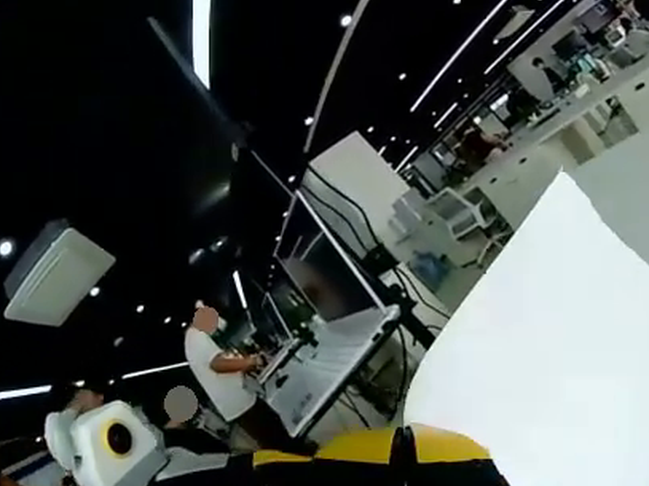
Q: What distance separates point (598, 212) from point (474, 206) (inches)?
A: ~101.3 inches
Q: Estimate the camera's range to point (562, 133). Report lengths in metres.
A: Roughly 2.136 metres.
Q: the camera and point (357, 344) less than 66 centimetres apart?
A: Yes
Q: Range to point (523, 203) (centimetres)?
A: Point (523, 203) sits about 236.2 centimetres away.
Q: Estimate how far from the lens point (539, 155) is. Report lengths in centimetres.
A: I'd say 203.5 centimetres.
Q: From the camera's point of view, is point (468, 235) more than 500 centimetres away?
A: No
